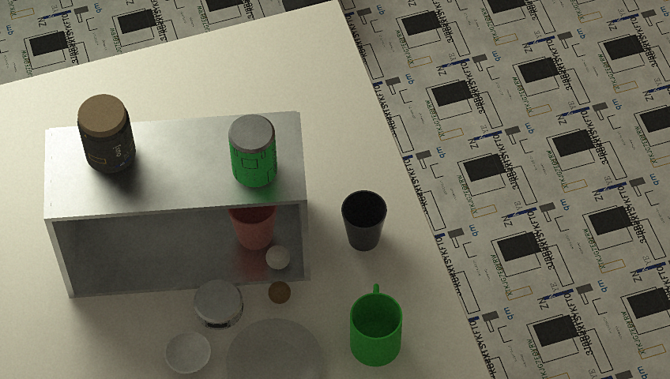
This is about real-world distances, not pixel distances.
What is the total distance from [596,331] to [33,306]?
153.0cm

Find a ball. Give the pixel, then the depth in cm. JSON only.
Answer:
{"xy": [277, 257], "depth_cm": 277.1}

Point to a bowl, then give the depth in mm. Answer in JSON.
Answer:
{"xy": [187, 352], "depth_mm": 2728}

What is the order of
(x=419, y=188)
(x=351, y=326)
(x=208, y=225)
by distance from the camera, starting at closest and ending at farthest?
(x=351, y=326) < (x=208, y=225) < (x=419, y=188)

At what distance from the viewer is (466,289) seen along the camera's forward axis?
3846 millimetres

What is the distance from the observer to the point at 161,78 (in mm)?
3039

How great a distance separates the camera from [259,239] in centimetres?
278.8

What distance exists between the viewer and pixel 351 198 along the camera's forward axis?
9.147 ft

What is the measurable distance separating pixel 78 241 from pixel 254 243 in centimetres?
31.9

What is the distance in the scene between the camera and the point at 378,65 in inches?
165.39

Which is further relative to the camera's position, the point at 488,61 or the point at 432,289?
the point at 488,61

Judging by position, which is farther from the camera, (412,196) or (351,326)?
(412,196)

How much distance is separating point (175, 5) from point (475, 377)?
75.92 inches

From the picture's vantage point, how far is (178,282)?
2793mm

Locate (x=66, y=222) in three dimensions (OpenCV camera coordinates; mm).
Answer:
(-463, 57, 2748)

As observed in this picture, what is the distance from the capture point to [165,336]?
2.75 metres

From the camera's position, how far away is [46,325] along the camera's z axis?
2762 millimetres

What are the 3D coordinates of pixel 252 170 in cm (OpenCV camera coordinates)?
(-13.2, -3.0, 253.9)

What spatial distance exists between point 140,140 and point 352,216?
42.4 centimetres
